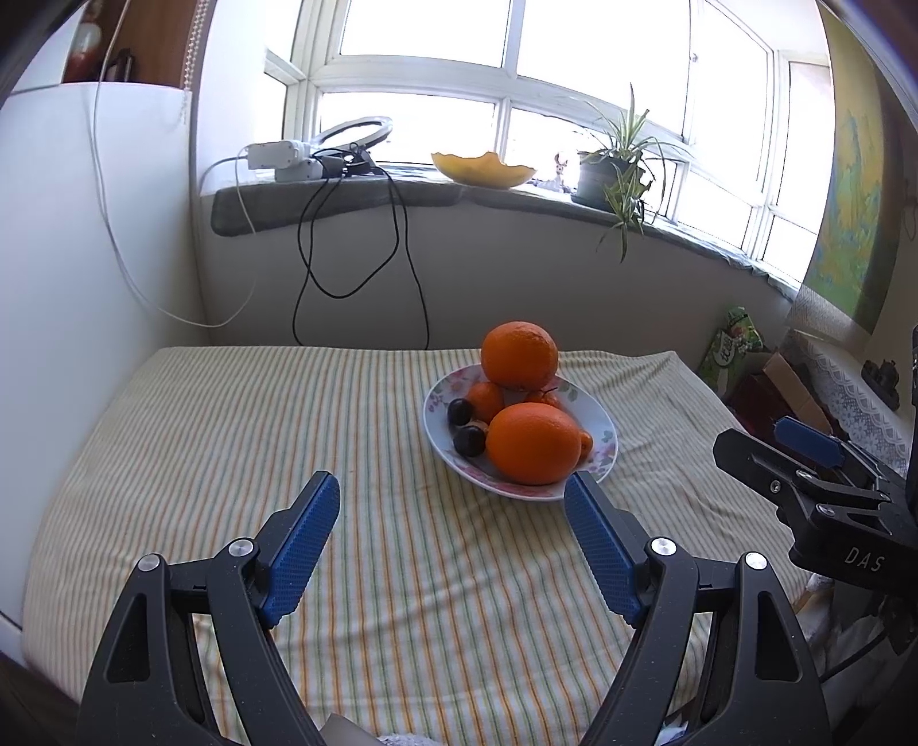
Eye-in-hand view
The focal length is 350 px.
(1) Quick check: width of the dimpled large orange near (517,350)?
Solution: 7.0 cm.
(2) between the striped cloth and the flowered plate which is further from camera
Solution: The flowered plate.
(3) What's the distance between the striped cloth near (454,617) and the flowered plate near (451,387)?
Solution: 21.1 cm.
